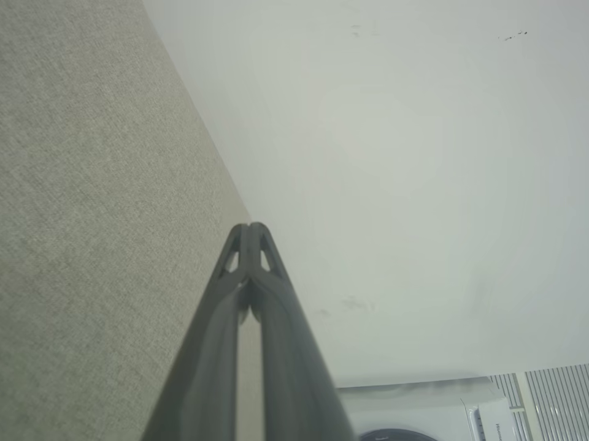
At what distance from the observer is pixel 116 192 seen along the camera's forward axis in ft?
0.637

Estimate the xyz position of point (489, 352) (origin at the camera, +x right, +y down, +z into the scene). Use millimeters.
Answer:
(636, 433, 1046)

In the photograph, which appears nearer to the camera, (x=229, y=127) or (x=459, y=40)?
(x=459, y=40)

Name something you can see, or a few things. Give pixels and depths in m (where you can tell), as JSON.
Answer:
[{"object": "slatted panel", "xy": [587, 392], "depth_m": 1.035}, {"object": "white appliance", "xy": [421, 403]}]

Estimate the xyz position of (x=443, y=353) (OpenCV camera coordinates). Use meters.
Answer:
(0.505, 0.455, 1.082)

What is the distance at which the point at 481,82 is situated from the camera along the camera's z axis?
0.562m

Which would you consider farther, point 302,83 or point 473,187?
point 473,187

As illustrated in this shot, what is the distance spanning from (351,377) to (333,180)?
0.910 meters

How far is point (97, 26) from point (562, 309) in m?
1.183

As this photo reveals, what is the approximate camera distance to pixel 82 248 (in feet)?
0.527

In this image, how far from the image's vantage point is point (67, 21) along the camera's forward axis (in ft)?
0.599

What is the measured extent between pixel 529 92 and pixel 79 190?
2.358 ft

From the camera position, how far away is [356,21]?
20.02 inches

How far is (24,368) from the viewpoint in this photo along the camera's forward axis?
0.122 meters

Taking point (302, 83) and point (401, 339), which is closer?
point (302, 83)

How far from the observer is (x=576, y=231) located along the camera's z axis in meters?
0.743

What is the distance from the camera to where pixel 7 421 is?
113 millimetres

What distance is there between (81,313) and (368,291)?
33.41 inches
